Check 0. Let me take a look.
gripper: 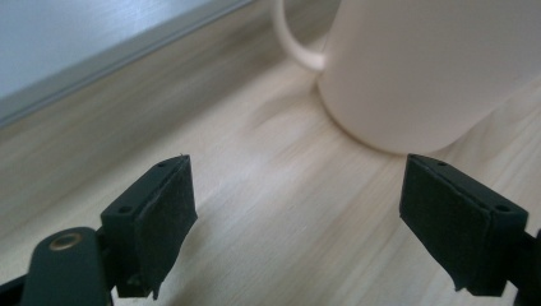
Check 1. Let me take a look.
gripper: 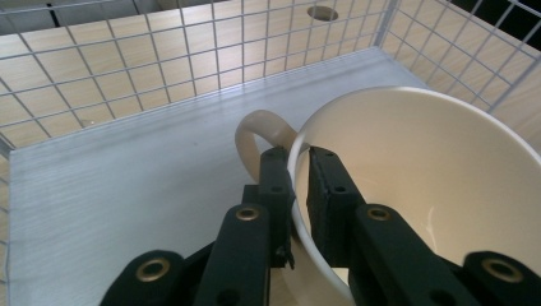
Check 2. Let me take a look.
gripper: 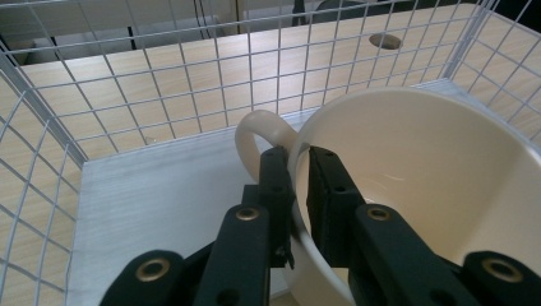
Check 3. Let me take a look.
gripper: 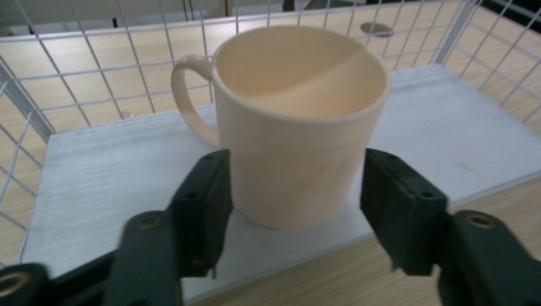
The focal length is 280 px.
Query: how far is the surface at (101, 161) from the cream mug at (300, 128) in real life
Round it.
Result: about 17 cm
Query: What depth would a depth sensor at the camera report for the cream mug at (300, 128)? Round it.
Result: about 9 cm
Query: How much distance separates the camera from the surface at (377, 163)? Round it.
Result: about 9 cm
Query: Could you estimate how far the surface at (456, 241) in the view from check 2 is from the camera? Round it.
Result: about 16 cm
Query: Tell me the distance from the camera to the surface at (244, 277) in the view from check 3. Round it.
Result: about 15 cm
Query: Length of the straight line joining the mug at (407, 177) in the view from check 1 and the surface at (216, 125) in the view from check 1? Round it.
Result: about 16 cm
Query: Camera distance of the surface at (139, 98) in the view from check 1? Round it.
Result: about 27 cm
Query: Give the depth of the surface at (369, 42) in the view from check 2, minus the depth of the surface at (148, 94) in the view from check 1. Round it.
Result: 13 cm
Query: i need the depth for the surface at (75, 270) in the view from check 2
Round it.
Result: about 18 cm
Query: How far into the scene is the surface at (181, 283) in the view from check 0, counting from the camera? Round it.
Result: about 10 cm
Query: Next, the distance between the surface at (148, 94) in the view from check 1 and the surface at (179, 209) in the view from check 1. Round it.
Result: about 14 cm
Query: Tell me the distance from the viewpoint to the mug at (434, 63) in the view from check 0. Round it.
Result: about 9 cm
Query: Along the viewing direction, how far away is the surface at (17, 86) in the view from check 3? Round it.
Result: about 19 cm
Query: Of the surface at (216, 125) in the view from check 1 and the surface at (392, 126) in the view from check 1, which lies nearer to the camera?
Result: the surface at (392, 126) in the view from check 1
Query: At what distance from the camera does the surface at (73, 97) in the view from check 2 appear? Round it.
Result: about 31 cm
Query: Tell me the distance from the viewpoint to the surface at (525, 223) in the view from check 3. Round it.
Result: about 20 cm
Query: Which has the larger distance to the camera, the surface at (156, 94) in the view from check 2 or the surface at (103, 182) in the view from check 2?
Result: the surface at (156, 94) in the view from check 2
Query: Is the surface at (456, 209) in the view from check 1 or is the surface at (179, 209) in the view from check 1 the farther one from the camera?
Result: the surface at (179, 209) in the view from check 1
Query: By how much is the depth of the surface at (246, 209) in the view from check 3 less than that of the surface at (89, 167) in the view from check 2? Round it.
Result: 7 cm
